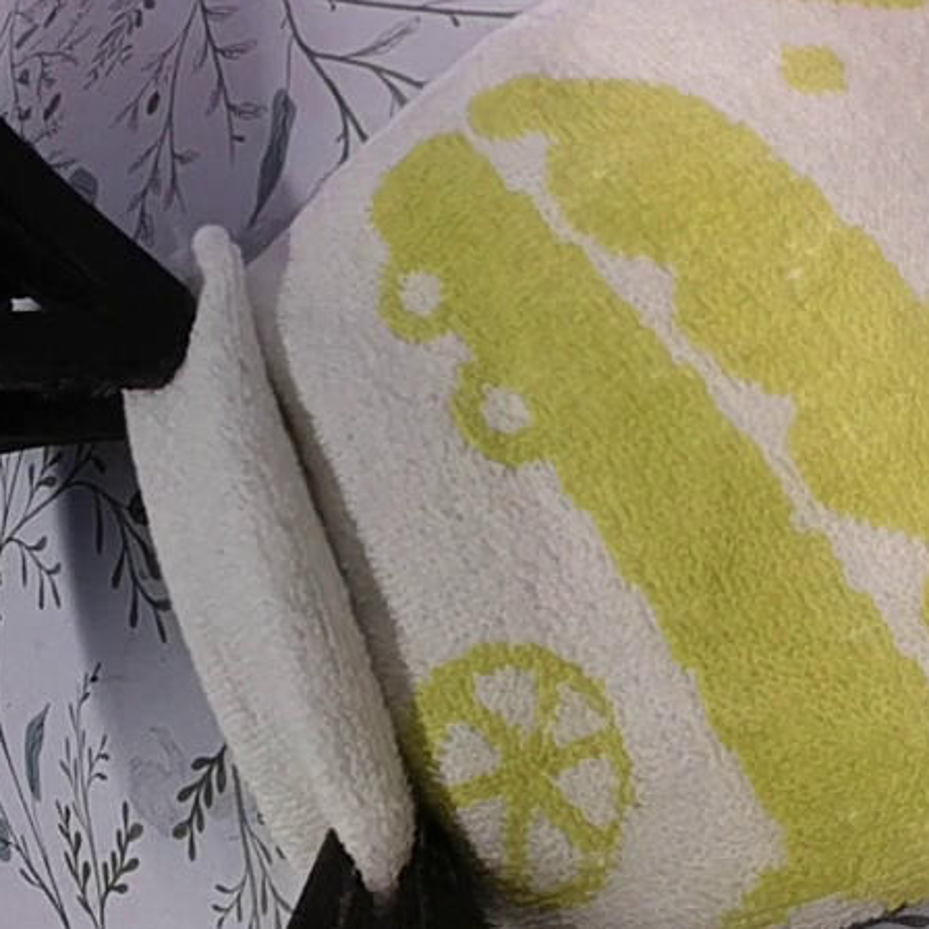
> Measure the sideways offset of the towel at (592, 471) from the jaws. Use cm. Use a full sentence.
To be in line with the towel at (592, 471), the fingertips should slide 2.4 cm to the right.
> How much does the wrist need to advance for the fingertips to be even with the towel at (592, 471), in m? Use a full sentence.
Counting only the direction the gripper points, the towel at (592, 471) is ahead of the jaw tips by 0.010 m.
